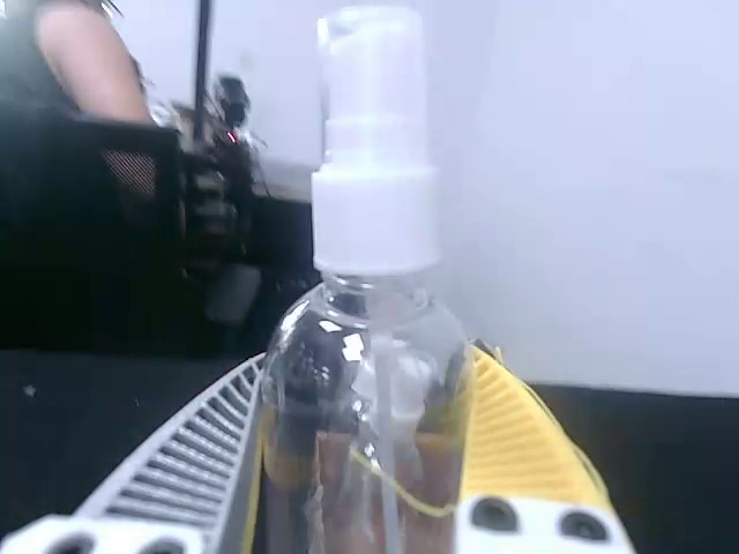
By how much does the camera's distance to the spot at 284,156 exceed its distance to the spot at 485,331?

approximately 1.8 feet

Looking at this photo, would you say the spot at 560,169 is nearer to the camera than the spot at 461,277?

yep

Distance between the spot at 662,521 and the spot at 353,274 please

approximately 1.3 feet

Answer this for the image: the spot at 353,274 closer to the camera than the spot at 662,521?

yep

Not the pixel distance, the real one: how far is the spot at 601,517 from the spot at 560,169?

approximately 4.2 feet

